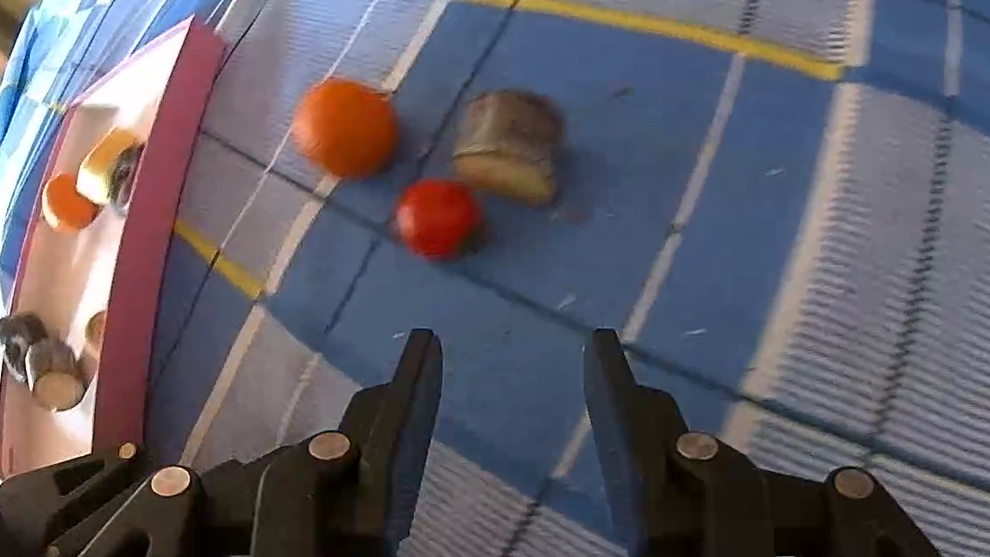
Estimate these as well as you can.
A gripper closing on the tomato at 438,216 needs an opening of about 27 millimeters.
